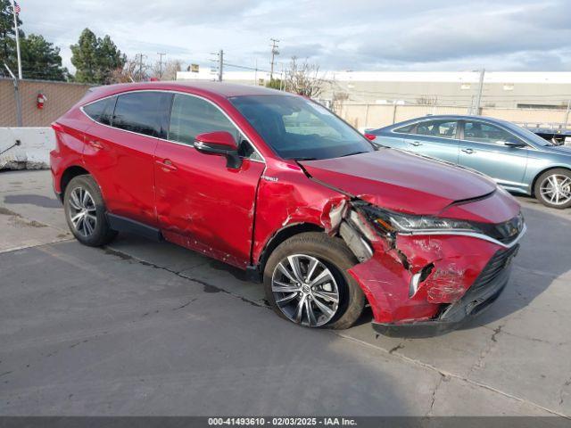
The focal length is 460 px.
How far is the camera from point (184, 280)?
166 inches

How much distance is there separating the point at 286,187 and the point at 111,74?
5003 centimetres

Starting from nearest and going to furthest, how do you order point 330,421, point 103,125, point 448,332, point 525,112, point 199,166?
1. point 330,421
2. point 448,332
3. point 199,166
4. point 103,125
5. point 525,112

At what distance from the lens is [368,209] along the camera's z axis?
3061 millimetres

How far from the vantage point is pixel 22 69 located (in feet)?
142

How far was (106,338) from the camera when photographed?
321cm

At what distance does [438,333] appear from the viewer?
2.98 metres

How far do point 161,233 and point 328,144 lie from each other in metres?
1.75

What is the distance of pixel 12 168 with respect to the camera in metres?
9.16

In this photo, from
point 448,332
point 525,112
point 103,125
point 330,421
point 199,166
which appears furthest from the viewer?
point 525,112

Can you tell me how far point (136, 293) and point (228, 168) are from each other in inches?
53.9

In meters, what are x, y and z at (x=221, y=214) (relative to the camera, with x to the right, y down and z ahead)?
(-0.52, 0.00, 3.70)

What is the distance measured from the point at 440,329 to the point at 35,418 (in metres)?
2.43

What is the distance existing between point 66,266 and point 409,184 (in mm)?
3333

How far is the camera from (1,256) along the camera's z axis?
4.58 m

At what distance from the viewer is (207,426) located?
2.45m

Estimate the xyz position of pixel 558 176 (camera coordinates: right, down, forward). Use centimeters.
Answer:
(472, -65, 787)

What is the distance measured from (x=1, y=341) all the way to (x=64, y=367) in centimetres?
62

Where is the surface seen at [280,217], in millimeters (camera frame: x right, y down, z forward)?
(-36, 23, 3363)

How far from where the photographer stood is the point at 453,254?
2.85m

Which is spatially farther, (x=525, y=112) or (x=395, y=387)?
(x=525, y=112)

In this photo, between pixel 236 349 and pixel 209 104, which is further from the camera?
pixel 209 104

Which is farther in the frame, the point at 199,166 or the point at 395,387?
the point at 199,166
